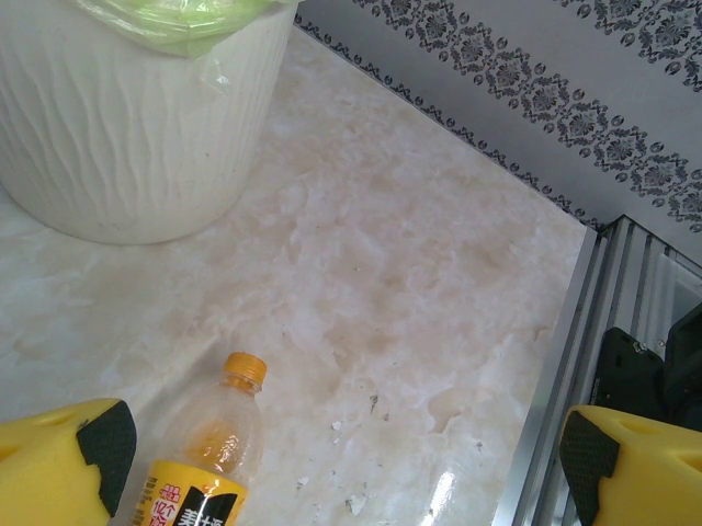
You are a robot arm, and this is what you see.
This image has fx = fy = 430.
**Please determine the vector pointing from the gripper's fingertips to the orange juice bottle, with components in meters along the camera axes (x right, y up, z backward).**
(-0.083, -0.088, -0.143)

